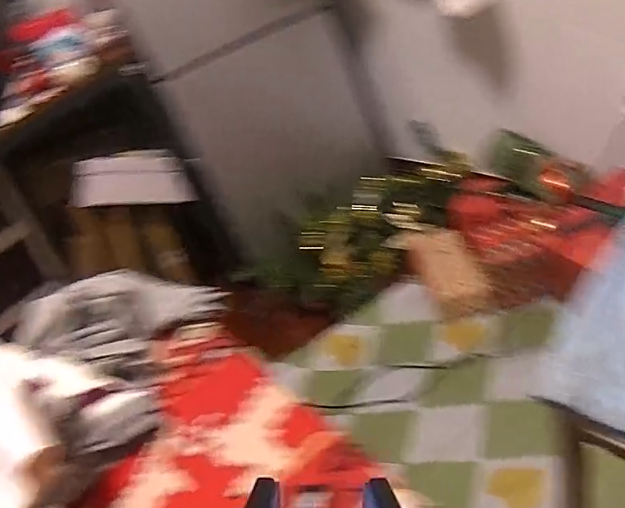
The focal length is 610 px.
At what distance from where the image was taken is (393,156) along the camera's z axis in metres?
1.764

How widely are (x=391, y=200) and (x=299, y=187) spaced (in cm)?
27.8

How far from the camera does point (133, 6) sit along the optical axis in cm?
131.7

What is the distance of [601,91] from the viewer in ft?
3.513

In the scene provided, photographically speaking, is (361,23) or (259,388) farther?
(361,23)

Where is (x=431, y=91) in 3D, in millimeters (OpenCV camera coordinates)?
(299, -423, 1512)

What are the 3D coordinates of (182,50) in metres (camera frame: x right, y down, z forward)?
(-0.310, -0.497, 1.395)

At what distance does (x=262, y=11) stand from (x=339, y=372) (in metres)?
0.920

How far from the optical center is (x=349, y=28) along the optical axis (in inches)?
63.91

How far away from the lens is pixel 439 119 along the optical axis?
155.6 centimetres

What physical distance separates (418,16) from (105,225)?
0.916 meters

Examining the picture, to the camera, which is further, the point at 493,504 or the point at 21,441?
the point at 493,504

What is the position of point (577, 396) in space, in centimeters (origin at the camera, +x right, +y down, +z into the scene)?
(14.6, 7.4, 30.7)

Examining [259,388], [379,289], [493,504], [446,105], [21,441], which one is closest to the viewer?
[21,441]

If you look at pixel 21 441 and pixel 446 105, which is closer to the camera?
pixel 21 441

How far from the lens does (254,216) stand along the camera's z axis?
5.197ft

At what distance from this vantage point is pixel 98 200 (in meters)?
1.430

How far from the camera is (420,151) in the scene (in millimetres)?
1703

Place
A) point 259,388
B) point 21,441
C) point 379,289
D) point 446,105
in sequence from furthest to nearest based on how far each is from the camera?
point 446,105 → point 379,289 → point 259,388 → point 21,441

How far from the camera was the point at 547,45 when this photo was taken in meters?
1.119

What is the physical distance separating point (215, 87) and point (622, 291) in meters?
1.306

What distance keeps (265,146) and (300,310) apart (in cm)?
45.7

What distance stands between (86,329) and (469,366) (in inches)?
27.49
